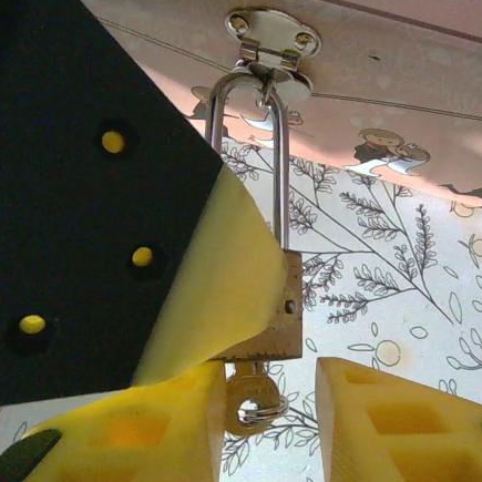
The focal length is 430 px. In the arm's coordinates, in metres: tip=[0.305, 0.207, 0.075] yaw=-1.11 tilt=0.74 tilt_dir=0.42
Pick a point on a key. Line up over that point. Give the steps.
Key: pixel (253, 395)
Going straight down, the gripper lands at: (269, 379)
Gap right in the image ≈ -0.004 m
Gap up in the image ≈ -0.004 m
Image right, in the arm's axes = (cos(yaw), sin(yaw)) = (cos(-1.11), sin(-1.11)) = (0.445, -0.896)
Image up, in the arm's axes = (-sin(yaw), cos(yaw)) = (0.896, 0.445)
Move = gap right * image right + gap up * image up = -0.004 * (0.445, -0.896) + (-0.004) * (0.896, 0.445) = (-0.005, 0.002) m
New position = tip + move = (0.305, 0.207) + (-0.005, 0.002) = (0.300, 0.209) m
Length of the move = sqrt((-0.005)^2 + 0.002^2) = 0.005 m
Lined up before the move (within 0.02 m)? 0.005 < 0.02, so yes
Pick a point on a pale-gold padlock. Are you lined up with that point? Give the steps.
Pale-gold padlock: pixel (281, 308)
Going straight down, the gripper lands at: (269, 379)
Gap right in the image ≈ 0.003 m
Gap up in the image ≈ 0.015 m
Image right, in the arm's axes = (cos(yaw), sin(yaw)) = (cos(-1.11), sin(-1.11)) = (0.445, -0.896)
Image up, in the arm's axes = (-sin(yaw), cos(yaw)) = (0.896, 0.445)
Move = gap right * image right + gap up * image up = 0.003 * (0.445, -0.896) + 0.015 * (0.896, 0.445) = (0.015, 0.004) m
New position = tip + move = (0.305, 0.207) + (0.015, 0.004) = (0.320, 0.211) m
Length of the move = sqrt(0.015^2 + 0.004^2) = 0.016 m
Lined up (within 0.02 m)? 0.016 < 0.02, so yes
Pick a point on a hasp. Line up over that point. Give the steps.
Hasp: pixel (274, 31)
Going straight down, the gripper lands at: (269, 379)
Gap right in the image ≈ 0.003 m
Gap up in the image ≈ 0.080 m
Image right, in the arm's axes = (cos(yaw), sin(yaw)) = (cos(-1.11), sin(-1.11)) = (0.445, -0.896)
Image up, in the arm's axes = (-sin(yaw), cos(yaw)) = (0.896, 0.445)
Move = gap right * image right + gap up * image up = 0.003 * (0.445, -0.896) + 0.080 * (0.896, 0.445) = (0.073, 0.033) m
New position = tip + move = (0.305, 0.207) + (0.073, 0.033) = (0.378, 0.240) m
Length of the move = sqrt(0.073^2 + 0.033^2) = 0.080 m
Lined up before the move (within 0.02 m)? 0.080 >= 0.02, so no
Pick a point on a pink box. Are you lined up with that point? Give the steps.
Pink box: pixel (440, 72)
Going straight down, the gripper lands at: (269, 379)
Gap right in the image ≈ 0.042 m
Gap up in the image ≈ 0.069 m
Image right, in the arm's axes = (cos(yaw), sin(yaw)) = (cos(-1.11), sin(-1.11)) = (0.445, -0.896)
Image up, in the arm's axes = (-sin(yaw), cos(yaw)) = (0.896, 0.445)
Move = gap right * image right + gap up * image up = 0.042 * (0.445, -0.896) + 0.069 * (0.896, 0.445) = (0.081, -0.007) m
New position = tip + move = (0.305, 0.207) + (0.081, -0.007) = (0.386, 0.200) m
Length of the move = sqrt(0.081^2 + (-0.007)^2) = 0.081 m
Lined up (within 0.02 m)? 0.081 >= 0.02, so no
